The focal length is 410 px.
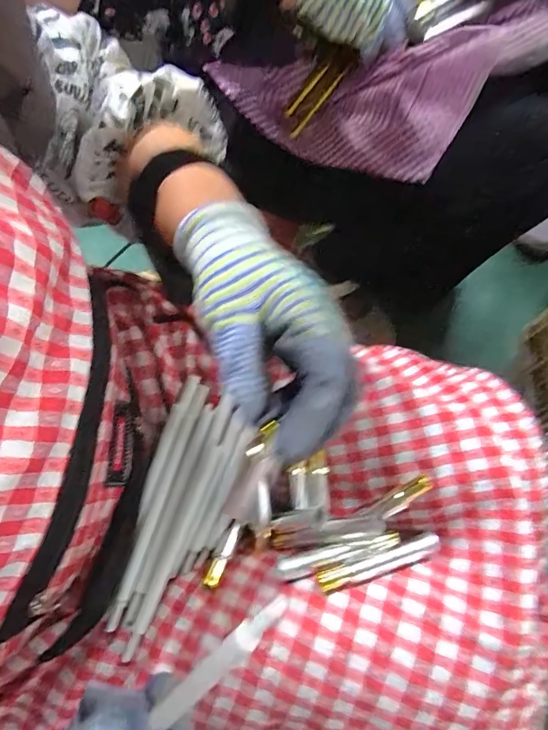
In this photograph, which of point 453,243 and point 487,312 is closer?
point 453,243

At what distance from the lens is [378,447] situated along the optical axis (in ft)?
0.97

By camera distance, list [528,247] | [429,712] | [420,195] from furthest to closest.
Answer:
[528,247] > [420,195] > [429,712]

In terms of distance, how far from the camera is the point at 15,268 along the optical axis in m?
0.17

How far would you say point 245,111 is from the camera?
440 mm

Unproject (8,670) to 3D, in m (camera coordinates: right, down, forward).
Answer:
(-0.160, 0.184, 0.246)

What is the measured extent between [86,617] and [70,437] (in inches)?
5.52

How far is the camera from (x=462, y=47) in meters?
0.34

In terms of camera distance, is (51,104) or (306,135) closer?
(51,104)

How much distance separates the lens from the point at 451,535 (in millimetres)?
292

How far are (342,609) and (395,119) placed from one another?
40.9cm

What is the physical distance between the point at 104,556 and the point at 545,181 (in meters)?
0.51

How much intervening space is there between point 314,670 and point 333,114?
470mm

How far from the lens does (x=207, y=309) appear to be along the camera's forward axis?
21.4cm

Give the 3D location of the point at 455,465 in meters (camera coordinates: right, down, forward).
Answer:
(0.126, 0.069, 0.283)

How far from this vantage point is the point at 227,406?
12.70 inches

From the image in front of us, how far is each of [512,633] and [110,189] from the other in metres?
0.39

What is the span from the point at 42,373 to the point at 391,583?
0.25m

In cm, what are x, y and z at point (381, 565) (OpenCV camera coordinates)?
(7.4, 13.8, 28.1)

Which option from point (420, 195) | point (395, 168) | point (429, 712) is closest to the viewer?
point (429, 712)

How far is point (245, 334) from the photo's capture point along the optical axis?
207 millimetres

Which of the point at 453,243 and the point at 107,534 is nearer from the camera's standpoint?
the point at 107,534

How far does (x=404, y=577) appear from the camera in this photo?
0.28m
